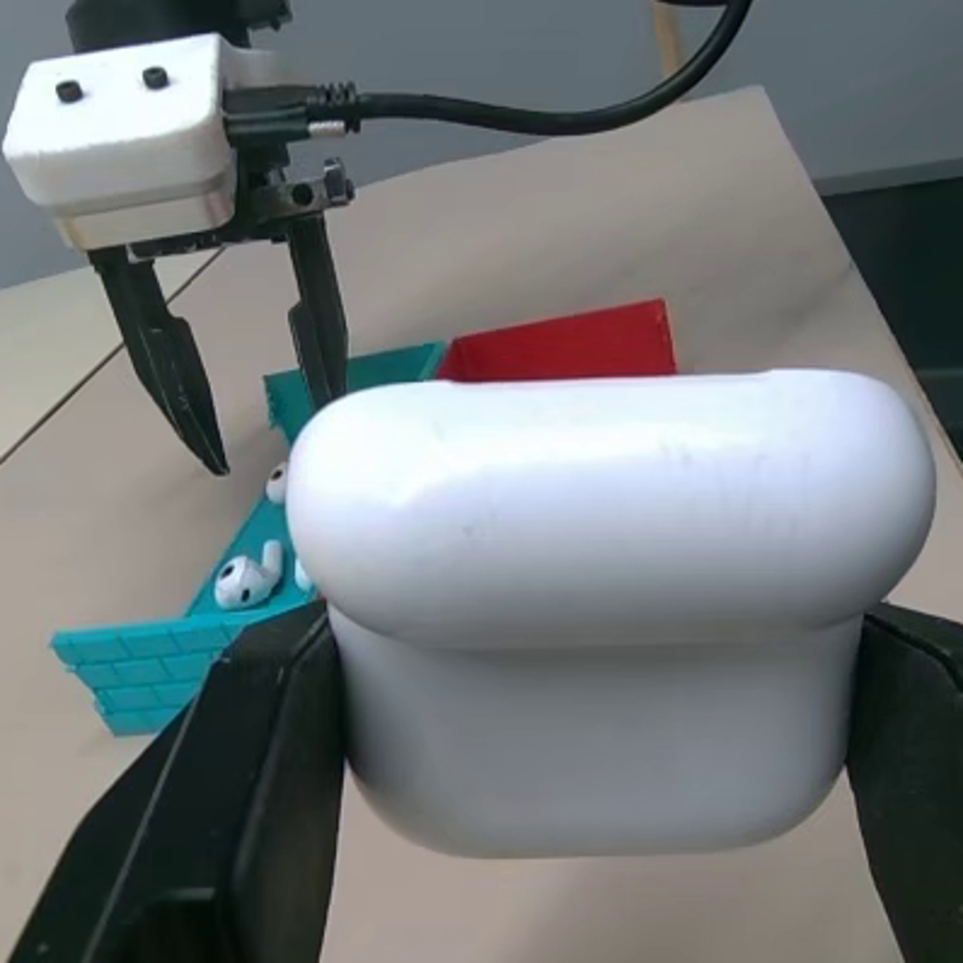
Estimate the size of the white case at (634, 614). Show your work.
Real span ≈ 4.5 cm
Edge pixels: (331, 625), (870, 606)
Apparent span = √((870 - 331)² + (625 - 606)²) = 539 px
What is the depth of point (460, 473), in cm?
7.0
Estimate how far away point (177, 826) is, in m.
0.065
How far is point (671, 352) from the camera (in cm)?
31.1
